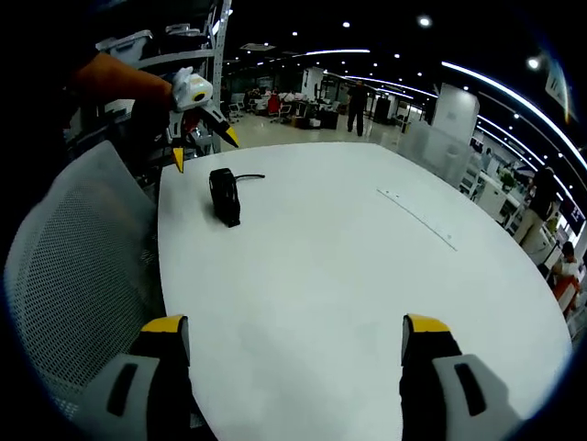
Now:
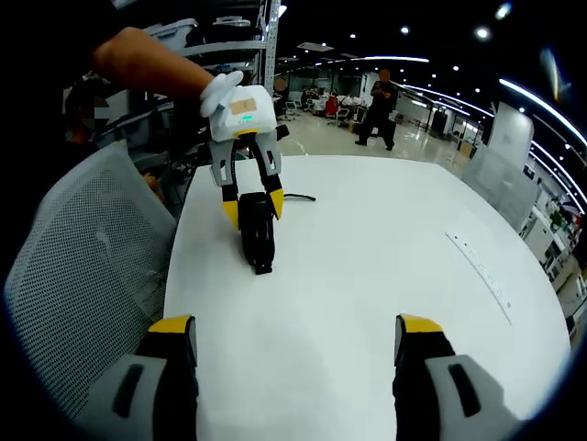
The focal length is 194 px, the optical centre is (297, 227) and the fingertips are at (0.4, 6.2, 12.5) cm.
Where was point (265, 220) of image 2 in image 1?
[231, 184]
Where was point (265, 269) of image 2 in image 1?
[235, 222]
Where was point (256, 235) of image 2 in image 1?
[226, 195]
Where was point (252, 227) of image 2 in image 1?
[223, 191]
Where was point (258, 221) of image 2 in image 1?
[226, 185]
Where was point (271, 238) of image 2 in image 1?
[236, 199]
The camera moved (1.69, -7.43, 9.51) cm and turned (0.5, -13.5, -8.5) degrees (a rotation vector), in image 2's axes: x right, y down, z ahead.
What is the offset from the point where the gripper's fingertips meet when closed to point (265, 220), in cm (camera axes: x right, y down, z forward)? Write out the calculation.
Match in image 1: (231, 184)
Lens distortion: too large to triangulate
Estimated depth ≈ 25.3 cm
Right of the camera = (x - centre x) · depth / focal length = (265 - 297) · 25.3 / 194 = -4.2 cm
Down from the camera = (y - centre y) · depth / focal length = (220 - 227) · 25.3 / 194 = -0.9 cm
From the fingertips = (right, down, depth) - fingertips = (-4.2, -0.9, 25.3) - (0.4, 6.2, 12.5) = (-4.6, -7.1, 12.8) cm
Would the fingertips close on that exact spot? no
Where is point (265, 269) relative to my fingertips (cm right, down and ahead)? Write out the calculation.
Match in image 1: (235, 222)
Lens distortion: small
With the camera's turn undone = (235, 222) rotated by (-0.5, 13.5, 8.5) degrees = (284, 218)
Parallax in y = 218 - 269 = -51 px
Pixels from centre = 218 - 227 = -9 px
Depth = (focal length · move down - pixels from centre · move ahead) / parallax = (194 · (-7.43) - (-9) · 9.51) / (-51) = (-1441.42 - (-85.59)) / (-51) = -1355.83 / (-51) = 26.6 cm
Right of the camera ≈ -4.4 cm
Down from the camera ≈ 5.9 cm
From the fingertips = (right, down, depth) - fingertips = (-4.4, 5.9, 26.6) - (0.4, 6.2, 12.5) = (-4.8, -0.3, 14.1) cm
Would the fingertips close on that exact spot? no
